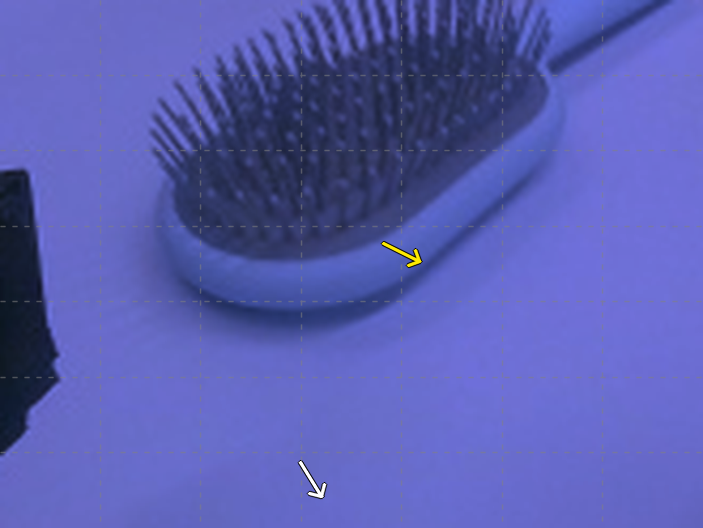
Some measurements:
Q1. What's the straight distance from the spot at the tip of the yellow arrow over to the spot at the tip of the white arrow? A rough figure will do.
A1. 58 mm.

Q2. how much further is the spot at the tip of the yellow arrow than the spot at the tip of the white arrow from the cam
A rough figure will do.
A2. 31 mm.

